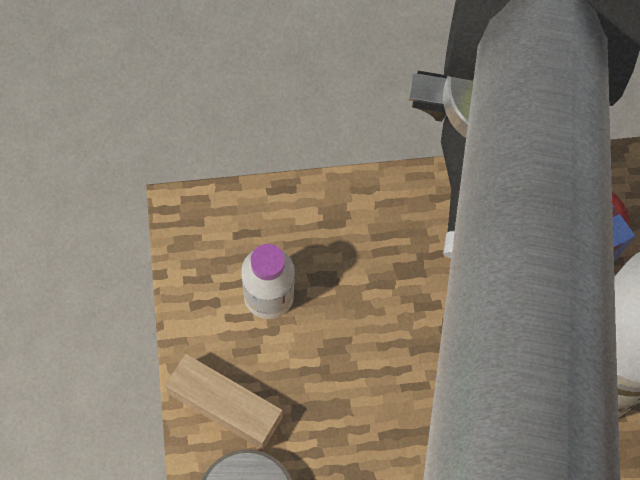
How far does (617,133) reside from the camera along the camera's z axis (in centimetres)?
207.4

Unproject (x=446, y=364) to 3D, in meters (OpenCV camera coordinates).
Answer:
(0.052, 0.052, 0.448)

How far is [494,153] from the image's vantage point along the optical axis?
0.525 m

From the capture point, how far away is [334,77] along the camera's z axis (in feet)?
6.889

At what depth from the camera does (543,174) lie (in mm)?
501

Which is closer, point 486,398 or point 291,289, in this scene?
point 486,398

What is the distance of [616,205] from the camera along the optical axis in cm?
101.3

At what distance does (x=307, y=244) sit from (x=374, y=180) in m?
0.097

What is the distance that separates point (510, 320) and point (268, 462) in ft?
1.796

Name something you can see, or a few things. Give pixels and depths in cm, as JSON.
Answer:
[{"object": "block", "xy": [224, 401], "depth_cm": 96.6}]

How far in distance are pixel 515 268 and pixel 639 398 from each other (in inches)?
20.00

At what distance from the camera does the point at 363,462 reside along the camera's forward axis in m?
0.983

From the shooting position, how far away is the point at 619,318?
31.52 inches

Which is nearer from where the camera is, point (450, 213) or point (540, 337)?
point (540, 337)

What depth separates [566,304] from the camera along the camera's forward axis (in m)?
0.443

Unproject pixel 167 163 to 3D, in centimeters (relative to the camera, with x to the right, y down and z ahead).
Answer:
(-28.5, -14.3, 202.0)

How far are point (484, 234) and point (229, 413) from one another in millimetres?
526

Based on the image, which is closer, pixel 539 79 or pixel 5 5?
pixel 539 79
